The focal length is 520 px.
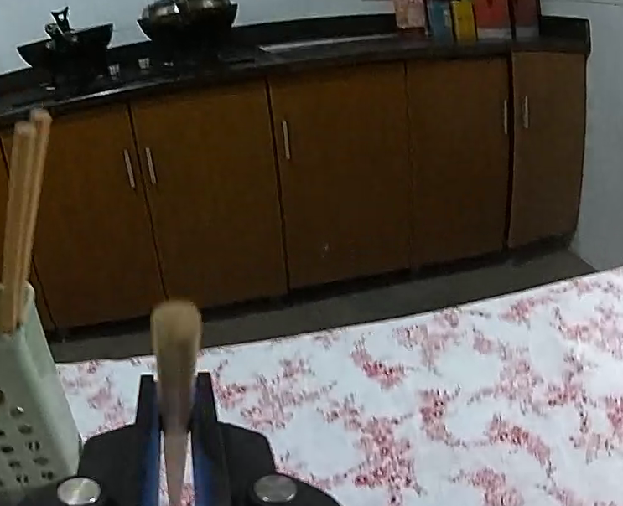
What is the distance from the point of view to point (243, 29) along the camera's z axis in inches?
70.51

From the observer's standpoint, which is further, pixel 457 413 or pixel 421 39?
pixel 421 39

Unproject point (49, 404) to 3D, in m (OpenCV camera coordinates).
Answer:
(-0.144, 0.087, 0.254)

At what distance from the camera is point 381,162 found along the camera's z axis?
60.34 inches

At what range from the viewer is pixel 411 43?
5.003 feet

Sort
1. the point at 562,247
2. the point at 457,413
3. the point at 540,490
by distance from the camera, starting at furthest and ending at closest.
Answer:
the point at 562,247, the point at 457,413, the point at 540,490

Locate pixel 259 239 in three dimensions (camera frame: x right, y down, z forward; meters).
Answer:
(-0.155, -0.041, 1.538)

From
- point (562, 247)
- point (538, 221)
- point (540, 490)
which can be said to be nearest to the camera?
point (540, 490)

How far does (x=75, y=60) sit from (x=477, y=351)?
4.615 ft

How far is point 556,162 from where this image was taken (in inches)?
66.59

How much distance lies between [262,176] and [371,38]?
0.73m

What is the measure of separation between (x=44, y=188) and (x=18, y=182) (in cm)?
130.0

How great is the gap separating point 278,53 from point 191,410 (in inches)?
62.01

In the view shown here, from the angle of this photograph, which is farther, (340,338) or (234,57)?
(234,57)

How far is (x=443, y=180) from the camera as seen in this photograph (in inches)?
63.39

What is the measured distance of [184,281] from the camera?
5.030 feet

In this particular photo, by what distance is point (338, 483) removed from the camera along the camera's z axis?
0.31 metres

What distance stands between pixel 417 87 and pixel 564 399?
1.25 m

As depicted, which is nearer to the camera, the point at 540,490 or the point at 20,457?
the point at 20,457

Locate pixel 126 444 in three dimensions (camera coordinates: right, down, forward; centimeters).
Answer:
(-3.6, 3.9, 9.4)

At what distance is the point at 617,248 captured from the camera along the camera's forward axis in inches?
64.63

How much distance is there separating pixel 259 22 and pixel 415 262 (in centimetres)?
103.3

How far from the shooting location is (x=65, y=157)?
1.28m
